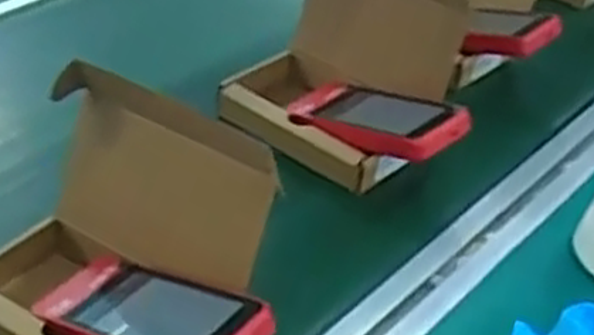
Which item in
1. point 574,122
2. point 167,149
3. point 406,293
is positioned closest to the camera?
point 167,149

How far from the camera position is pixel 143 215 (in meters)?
0.551

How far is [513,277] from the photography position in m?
0.599

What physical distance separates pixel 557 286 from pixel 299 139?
0.197 meters

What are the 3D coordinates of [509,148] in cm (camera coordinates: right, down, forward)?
(15.2, -1.4, 72.0)

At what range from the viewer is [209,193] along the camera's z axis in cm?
53.1

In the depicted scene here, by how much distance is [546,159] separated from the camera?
722 millimetres

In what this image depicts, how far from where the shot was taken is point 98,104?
558 mm

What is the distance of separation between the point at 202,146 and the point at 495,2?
495 millimetres

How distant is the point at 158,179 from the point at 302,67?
0.277 meters

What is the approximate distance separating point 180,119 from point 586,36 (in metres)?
0.413

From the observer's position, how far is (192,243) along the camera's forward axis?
0.543 metres

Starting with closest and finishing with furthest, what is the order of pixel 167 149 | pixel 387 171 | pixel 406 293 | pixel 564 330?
pixel 564 330, pixel 167 149, pixel 406 293, pixel 387 171

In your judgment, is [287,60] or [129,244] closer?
[129,244]

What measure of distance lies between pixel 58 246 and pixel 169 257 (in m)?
0.079

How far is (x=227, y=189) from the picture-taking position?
526 millimetres

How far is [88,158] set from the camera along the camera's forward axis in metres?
0.561

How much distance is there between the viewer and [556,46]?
80.0cm

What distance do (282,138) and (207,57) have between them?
0.814 feet

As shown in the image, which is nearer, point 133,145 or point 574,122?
point 133,145

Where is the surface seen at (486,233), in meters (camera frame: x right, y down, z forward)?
(0.123, 0.043, 0.650)

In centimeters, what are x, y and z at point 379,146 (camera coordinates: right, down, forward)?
(5.3, -1.3, 65.2)

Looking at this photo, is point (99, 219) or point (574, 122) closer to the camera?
point (99, 219)
